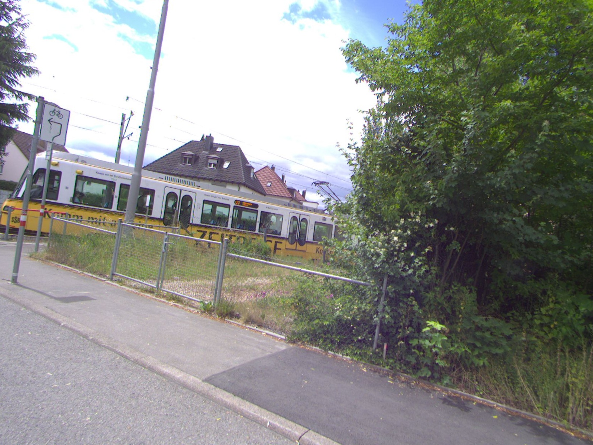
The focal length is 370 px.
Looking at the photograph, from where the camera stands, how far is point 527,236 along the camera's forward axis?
3.90 m

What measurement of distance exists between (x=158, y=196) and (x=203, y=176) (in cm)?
2403

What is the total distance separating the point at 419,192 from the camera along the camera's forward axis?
14.9ft

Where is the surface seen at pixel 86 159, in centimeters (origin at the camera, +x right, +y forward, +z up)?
(-908, 1620, 263)

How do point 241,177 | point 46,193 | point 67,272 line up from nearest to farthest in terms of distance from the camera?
point 67,272
point 46,193
point 241,177

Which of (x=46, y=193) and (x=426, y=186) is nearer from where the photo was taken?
(x=426, y=186)

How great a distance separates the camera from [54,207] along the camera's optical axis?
50.2ft

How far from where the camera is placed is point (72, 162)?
15.7 m

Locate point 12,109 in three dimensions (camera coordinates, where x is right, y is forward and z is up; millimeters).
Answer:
(-16962, 22654, 6501)

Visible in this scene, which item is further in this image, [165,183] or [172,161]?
[172,161]

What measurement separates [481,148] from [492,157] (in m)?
0.14

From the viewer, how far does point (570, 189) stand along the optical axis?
4.17 metres

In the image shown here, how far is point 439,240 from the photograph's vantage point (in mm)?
4567

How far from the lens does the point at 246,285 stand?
881 cm

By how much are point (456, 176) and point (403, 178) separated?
116cm

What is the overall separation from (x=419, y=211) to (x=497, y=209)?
931 mm

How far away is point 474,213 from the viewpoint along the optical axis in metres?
4.61

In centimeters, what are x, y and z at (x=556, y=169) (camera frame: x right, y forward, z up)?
(355, 489, 70)

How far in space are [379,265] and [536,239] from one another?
1672mm

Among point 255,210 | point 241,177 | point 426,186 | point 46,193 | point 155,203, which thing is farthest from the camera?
point 241,177

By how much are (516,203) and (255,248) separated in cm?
1132

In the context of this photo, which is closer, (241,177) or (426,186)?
(426,186)

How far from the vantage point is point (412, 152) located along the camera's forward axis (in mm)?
4246
